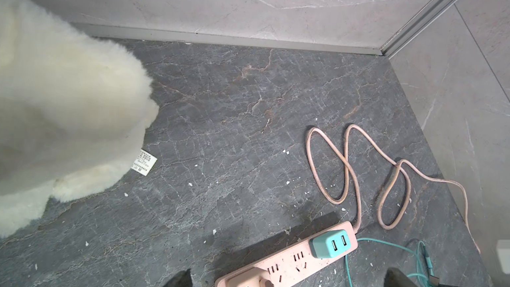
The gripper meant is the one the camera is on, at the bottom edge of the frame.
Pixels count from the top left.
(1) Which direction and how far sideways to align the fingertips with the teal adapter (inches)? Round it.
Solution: 2 inches to the right
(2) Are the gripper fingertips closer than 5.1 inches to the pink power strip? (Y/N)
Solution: N
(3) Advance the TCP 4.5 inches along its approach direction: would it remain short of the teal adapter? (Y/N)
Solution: Y
